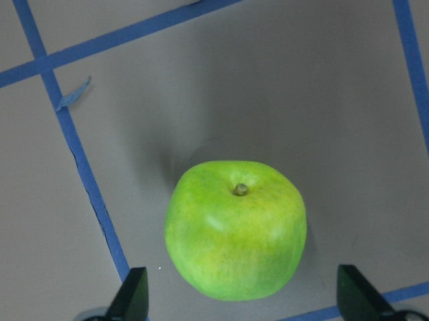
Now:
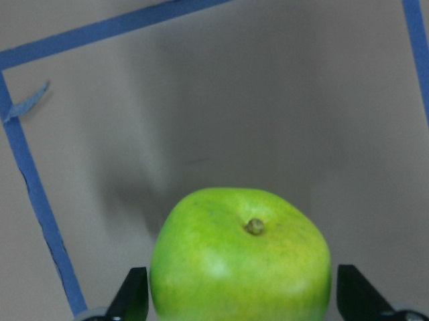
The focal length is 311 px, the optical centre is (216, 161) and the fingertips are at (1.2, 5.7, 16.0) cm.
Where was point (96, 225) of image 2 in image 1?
[132, 192]
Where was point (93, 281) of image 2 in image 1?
[130, 238]
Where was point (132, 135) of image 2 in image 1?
[159, 118]
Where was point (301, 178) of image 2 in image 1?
[302, 152]
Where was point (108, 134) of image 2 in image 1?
[140, 118]
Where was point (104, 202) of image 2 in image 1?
[138, 174]
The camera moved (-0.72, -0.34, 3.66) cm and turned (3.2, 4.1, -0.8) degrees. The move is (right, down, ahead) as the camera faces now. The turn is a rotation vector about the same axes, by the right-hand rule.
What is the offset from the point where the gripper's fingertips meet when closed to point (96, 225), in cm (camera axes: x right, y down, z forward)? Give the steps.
Match in image 1: (132, 192)
Lens distortion: small
With the camera's turn undone = (132, 192) rotated by (-3.2, -4.1, 0.8) degrees = (106, 209)
Parallax in y = 209 - 225 = -16 px
Pixels from centre = 209 - 161 = 48 px
Depth = (focal length · move down - pixels from centre · move ahead) / parallax = (311 · (-0.34) - 48 · 3.66) / (-16) = (-105.74 - 175.68) / (-16) = -281.42 / (-16) = 17.6 cm
Right of the camera = (x - centre x) · depth / focal length = (96 - 216) · 17.6 / 311 = -6.8 cm
Down from the camera = (y - centre y) · depth / focal length = (225 - 161) · 17.6 / 311 = 3.6 cm
Offset = (right, down, depth) - fingertips = (-6.8, 3.6, 17.6) - (1.2, 5.7, 16.0) = (-8.0, -2.1, 1.6) cm
Between the fingers? no
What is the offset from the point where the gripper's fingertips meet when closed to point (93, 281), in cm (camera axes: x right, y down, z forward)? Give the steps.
Match in image 1: (130, 238)
Lens distortion: small
With the camera's turn undone = (130, 238) rotated by (-3.2, -4.1, 0.8) degrees = (103, 257)
Parallax in y = 257 - 281 = -24 px
Pixels from centre = 257 - 161 = 96 px
Depth = (focal length · move down - pixels from centre · move ahead) / parallax = (311 · (-0.34) - 96 · 3.66) / (-24) = (-105.74 - 351.36) / (-24) = -457.1 / (-24) = 19.0 cm
Right of the camera = (x - centre x) · depth / focal length = (93 - 216) · 19.0 / 311 = -7.5 cm
Down from the camera = (y - centre y) · depth / focal length = (281 - 161) · 19.0 / 311 = 7.3 cm
Offset = (right, down, depth) - fingertips = (-7.5, 7.3, 19.0) - (1.2, 5.7, 16.0) = (-8.7, 1.6, 3.0) cm
Between the fingers? no
